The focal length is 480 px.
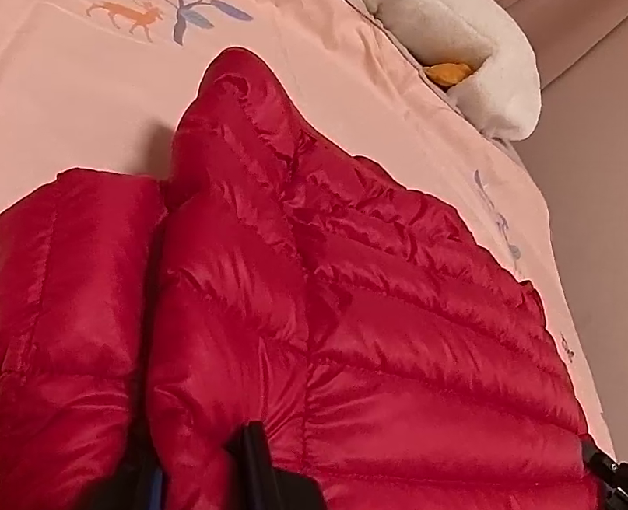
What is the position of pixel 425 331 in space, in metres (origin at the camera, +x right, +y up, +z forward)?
(0.042, -0.027, 0.175)

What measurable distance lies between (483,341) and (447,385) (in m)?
0.041

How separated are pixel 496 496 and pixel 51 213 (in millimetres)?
188

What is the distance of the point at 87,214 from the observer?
0.421 feet

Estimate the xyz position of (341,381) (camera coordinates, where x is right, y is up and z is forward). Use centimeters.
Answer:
(0.9, -3.8, 14.3)

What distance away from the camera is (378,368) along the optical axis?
155 millimetres

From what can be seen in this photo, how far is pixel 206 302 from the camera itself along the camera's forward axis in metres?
0.125

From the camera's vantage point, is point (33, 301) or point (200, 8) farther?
point (200, 8)

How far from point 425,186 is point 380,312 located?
436mm

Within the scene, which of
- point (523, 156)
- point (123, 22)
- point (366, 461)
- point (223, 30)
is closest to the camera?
point (366, 461)

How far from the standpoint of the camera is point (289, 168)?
0.729 ft

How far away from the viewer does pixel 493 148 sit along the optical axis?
885mm

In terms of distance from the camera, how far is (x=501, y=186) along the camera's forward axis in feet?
2.965

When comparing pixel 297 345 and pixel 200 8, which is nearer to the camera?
pixel 297 345

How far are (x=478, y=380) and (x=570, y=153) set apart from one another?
5.121 feet

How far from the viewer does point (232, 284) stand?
0.435 feet

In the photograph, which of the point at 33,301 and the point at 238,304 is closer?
the point at 33,301

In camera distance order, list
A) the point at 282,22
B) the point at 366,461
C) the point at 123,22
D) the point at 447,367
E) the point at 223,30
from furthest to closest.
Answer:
the point at 282,22 > the point at 223,30 > the point at 123,22 > the point at 447,367 > the point at 366,461

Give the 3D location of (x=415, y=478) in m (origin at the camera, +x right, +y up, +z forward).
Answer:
(0.036, -0.070, 0.143)

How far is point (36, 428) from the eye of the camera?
0.093 meters

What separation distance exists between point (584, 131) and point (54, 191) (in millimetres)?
1700

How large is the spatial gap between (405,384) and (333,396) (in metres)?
0.033

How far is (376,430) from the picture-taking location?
137 mm
